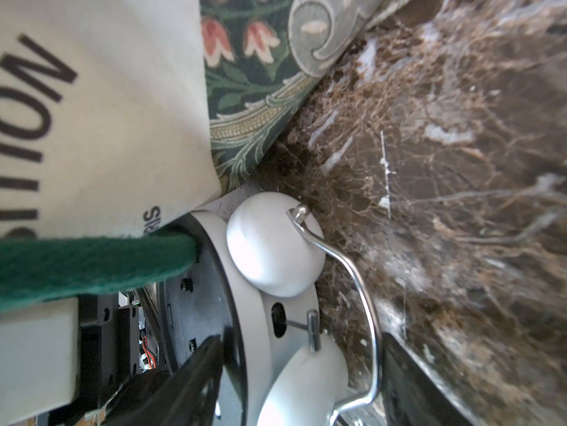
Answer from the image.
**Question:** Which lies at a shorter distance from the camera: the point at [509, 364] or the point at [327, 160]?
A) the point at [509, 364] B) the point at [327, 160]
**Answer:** A) the point at [509, 364]

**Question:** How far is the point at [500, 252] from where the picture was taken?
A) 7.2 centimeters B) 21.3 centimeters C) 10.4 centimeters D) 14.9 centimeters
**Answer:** A) 7.2 centimeters

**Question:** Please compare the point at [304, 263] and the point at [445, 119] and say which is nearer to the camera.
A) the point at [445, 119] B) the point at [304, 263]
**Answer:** A) the point at [445, 119]

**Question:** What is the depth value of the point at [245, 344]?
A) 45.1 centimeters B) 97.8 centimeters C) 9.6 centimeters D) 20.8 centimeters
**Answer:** C) 9.6 centimeters

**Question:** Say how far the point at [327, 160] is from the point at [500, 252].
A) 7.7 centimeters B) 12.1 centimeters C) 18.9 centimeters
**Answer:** A) 7.7 centimeters

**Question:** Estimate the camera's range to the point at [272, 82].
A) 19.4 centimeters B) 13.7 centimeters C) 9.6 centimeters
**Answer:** C) 9.6 centimeters

